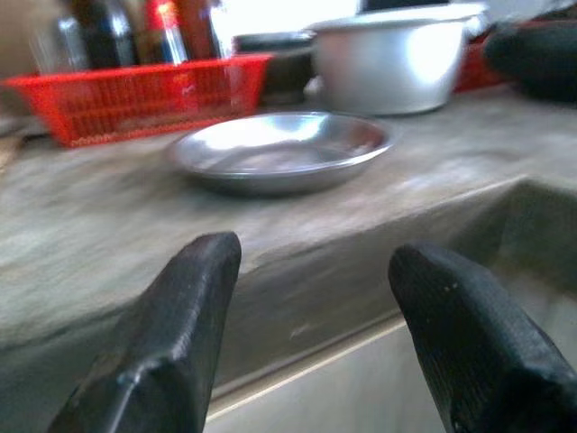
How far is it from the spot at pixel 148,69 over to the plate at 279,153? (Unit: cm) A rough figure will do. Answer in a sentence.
In the real scene, the spot at pixel 148,69 and the plate at 279,153 are separated by 21 centimetres, point to point.
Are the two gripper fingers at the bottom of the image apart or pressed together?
The two gripper fingers are apart.
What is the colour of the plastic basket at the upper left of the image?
Red-orange
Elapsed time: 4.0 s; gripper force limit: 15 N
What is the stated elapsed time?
4.0 s
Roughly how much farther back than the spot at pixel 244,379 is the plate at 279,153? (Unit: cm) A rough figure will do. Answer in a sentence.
The plate at 279,153 sits deeper in the scene than the spot at pixel 244,379, by 12 centimetres.
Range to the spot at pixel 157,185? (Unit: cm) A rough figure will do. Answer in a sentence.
Looking through the camera, the spot at pixel 157,185 is about 31 centimetres away.
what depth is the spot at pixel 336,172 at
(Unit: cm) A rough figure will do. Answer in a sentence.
From the lens, the spot at pixel 336,172 is about 25 centimetres away.
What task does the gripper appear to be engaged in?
The gripper appears to be approaching the shallow metal dish on the counter, possibly to pick it up.
